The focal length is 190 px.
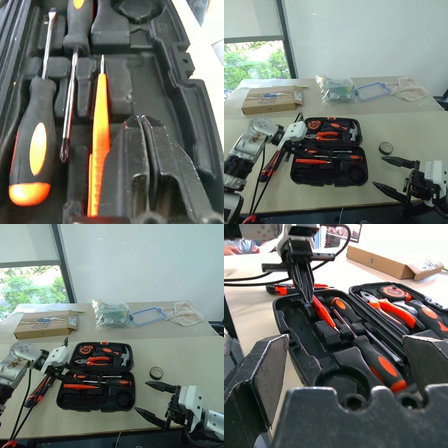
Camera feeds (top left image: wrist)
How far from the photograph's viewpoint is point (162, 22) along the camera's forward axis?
17.7 centimetres

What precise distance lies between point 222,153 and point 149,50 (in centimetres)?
11.4

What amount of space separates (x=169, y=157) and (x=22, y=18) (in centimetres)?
17.8

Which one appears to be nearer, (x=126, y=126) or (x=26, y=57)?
(x=126, y=126)

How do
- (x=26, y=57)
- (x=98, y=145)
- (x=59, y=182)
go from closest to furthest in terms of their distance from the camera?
(x=98, y=145) < (x=59, y=182) < (x=26, y=57)

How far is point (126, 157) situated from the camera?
0.061 m

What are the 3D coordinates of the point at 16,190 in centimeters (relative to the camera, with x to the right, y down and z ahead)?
(-5.2, 4.3, 10.3)

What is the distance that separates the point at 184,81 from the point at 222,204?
8.7cm

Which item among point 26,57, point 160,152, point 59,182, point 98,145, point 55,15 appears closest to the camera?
point 160,152

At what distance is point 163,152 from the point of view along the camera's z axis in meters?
0.064

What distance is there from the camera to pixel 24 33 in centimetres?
16.5

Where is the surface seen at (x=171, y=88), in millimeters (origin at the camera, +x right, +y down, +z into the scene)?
(50, -19, 150)

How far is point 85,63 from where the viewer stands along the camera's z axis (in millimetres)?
151

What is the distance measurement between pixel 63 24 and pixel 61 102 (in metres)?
0.095

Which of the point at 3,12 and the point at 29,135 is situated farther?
the point at 3,12

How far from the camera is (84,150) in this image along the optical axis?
12.3 cm

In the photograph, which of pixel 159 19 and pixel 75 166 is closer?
pixel 75 166

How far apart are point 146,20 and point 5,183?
0.620 feet

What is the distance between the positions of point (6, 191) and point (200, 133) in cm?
12.8

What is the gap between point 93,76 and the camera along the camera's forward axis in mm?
149

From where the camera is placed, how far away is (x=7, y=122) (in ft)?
0.414

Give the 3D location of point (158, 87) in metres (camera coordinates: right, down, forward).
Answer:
(0.041, -0.022, 0.163)

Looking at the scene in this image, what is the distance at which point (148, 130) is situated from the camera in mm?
75
